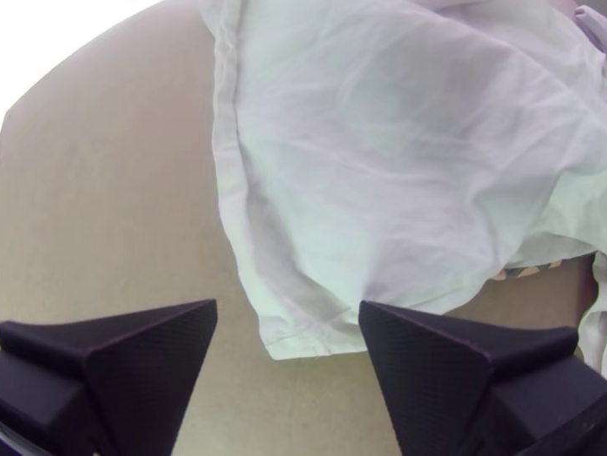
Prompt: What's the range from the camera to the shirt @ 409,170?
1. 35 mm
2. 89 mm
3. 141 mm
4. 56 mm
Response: 3

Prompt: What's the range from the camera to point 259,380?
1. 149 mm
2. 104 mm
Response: 1

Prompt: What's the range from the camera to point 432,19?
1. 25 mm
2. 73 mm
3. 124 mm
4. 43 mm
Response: 3

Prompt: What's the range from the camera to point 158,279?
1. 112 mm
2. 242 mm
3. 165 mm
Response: 3

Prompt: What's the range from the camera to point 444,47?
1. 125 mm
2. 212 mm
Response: 1

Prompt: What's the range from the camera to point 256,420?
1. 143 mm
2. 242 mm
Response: 1

